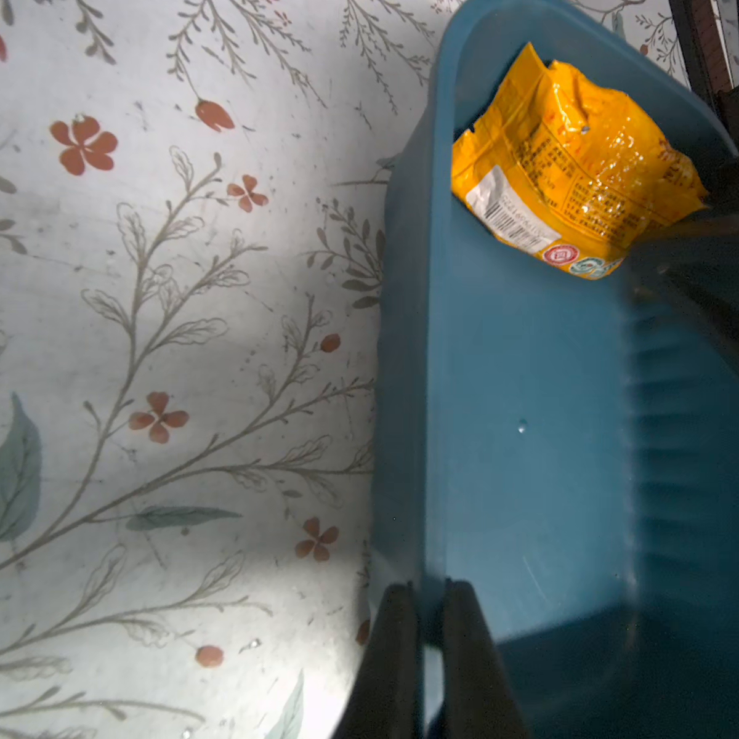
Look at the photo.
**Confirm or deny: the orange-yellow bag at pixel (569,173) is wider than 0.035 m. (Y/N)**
Y

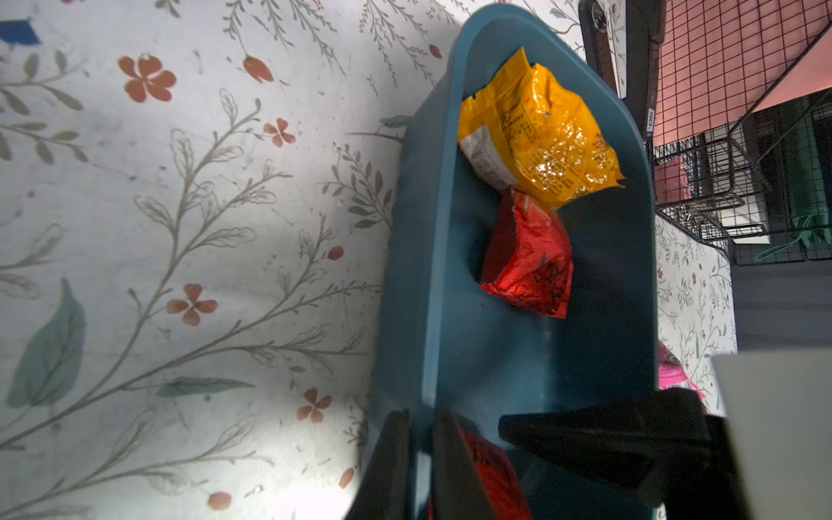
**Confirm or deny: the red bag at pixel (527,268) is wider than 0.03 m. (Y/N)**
Y

